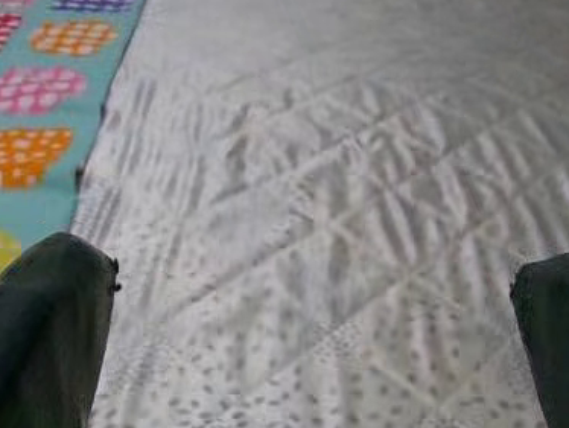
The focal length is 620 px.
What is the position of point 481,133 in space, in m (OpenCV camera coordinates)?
(0.231, -0.094, 0.744)

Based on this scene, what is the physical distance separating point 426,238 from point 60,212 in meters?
0.348

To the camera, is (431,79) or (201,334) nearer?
(201,334)

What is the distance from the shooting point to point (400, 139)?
72.6 centimetres

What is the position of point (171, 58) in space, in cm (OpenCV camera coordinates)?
(-15.8, -21.4, 86.5)

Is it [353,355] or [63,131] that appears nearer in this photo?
[353,355]

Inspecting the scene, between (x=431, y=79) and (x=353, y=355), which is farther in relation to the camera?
(x=431, y=79)

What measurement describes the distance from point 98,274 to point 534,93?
33.18 inches

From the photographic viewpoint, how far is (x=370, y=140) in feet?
2.362

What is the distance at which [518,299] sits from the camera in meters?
0.105

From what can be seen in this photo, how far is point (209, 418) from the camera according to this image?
42.2 centimetres

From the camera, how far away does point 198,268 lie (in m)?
0.539

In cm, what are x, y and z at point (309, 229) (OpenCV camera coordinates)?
(2.3, 1.5, 58.8)

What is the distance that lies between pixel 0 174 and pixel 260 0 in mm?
585

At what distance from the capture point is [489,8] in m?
1.079

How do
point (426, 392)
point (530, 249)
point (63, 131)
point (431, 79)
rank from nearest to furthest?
1. point (426, 392)
2. point (530, 249)
3. point (63, 131)
4. point (431, 79)

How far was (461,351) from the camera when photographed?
18.89 inches

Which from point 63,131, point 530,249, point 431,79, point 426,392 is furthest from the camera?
point 431,79

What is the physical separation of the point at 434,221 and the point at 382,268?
0.092 metres

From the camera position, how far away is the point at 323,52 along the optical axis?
0.903 m

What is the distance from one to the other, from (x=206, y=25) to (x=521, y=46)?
1.572ft

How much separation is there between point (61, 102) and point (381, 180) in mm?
397

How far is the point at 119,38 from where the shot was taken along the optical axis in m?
0.907
